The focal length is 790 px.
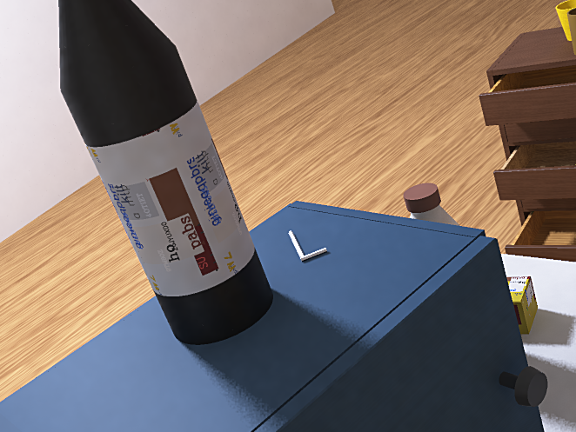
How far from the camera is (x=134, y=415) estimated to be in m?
0.48

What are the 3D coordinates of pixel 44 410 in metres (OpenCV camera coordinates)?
(-0.161, 0.129, 0.523)

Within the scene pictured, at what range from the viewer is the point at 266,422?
1.427 feet

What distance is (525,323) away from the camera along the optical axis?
747 mm

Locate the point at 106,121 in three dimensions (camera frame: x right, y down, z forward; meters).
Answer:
(-0.107, -0.056, 0.467)

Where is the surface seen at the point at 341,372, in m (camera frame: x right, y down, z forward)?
(0.031, 0.090, 0.454)

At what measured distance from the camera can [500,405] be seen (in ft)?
1.83

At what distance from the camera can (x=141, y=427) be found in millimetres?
470

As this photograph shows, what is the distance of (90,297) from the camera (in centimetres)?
270.2

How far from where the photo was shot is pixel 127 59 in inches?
18.01

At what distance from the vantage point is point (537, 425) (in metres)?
0.59

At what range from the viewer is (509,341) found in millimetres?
556

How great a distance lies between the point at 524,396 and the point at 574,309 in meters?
0.26

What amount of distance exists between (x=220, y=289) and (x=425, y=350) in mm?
137

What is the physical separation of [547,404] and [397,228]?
0.703 feet
